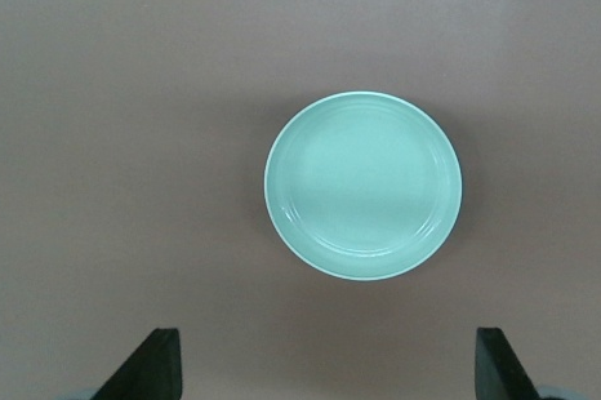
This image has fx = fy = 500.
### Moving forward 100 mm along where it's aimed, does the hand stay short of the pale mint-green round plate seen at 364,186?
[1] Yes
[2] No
[1] Yes

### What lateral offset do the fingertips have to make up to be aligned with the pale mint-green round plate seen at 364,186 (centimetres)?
1.3 cm right

